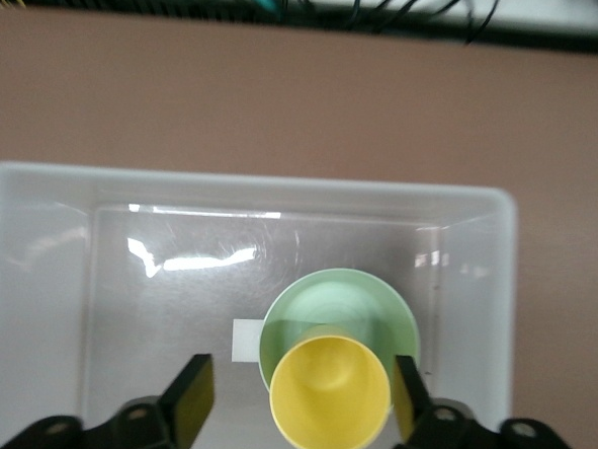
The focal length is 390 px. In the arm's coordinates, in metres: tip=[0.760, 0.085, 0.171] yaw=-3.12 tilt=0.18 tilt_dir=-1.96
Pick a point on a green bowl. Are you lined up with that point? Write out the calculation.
Green bowl: pixel (349, 299)
Going straight down, the gripper lands at: (301, 339)
Offset right in the picture: about 0.041 m
Offset up in the picture: about 0.022 m
Picture right, in the arm's axes = (cos(yaw), sin(yaw)) = (cos(-3.12), sin(-3.12)) = (-1.000, -0.022)
Picture up, in the arm's axes = (-sin(yaw), cos(yaw)) = (0.022, -1.000)
Move = offset right * picture right + offset up * picture up = 0.041 * (-1.000, -0.022) + 0.022 * (0.022, -1.000) = (-0.041, -0.023) m
Target = tip + move = (0.760, 0.085) + (-0.041, -0.023) = (0.719, 0.062) m
Distance to move = sqrt((-0.041)^2 + (-0.023)^2) = 0.047 m
Lined up (within 0.02 m)? 0.047 >= 0.02, so no
